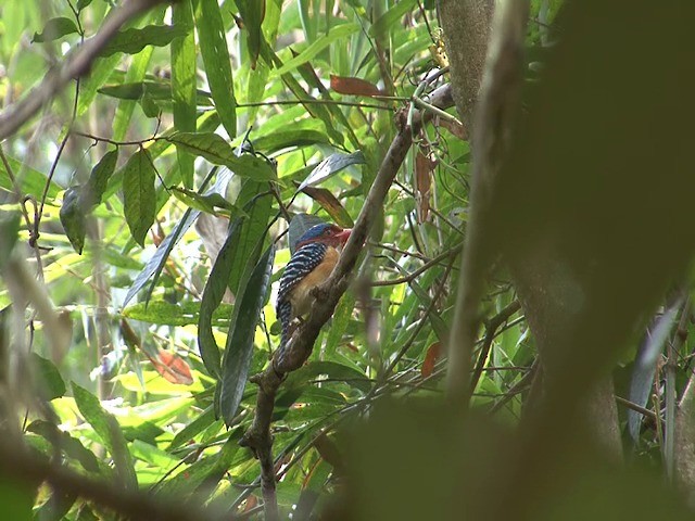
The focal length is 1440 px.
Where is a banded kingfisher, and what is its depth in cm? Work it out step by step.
Location: (307, 271)
Edge pixels: (280, 346), (332, 225)
Size in the image = sqrt((332 - 280)^2 + (346 - 225)^2) = 132 px
Physical size: about 19.0 cm
Distance = focal length * physical size / size in the image = 1440 * 19.0 / 132 = 207.3 cm
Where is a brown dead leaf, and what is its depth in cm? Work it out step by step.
Location: (353, 86)
Edge pixels: (330, 81), (383, 93)
Size in the image = sqrt((383 - 330)^2 + (93 - 81)^2) = 54 px
Physical size: about 6.4 cm
Distance = focal length * physical size / size in the image = 1440 * 6.4 / 54 = 170.7 cm
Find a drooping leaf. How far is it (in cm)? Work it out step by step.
Location: (243, 337)
Edge pixels: (224, 419), (272, 245)
Size in the image = sqrt((272 - 224)^2 + (419 - 245)^2) = 180 px
Physical size: about 19.9 cm
Distance = focal length * physical size / size in the image = 1440 * 19.9 / 180 = 159.2 cm
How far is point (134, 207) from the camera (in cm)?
159.6
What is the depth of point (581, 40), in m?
0.82
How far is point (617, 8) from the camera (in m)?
0.82
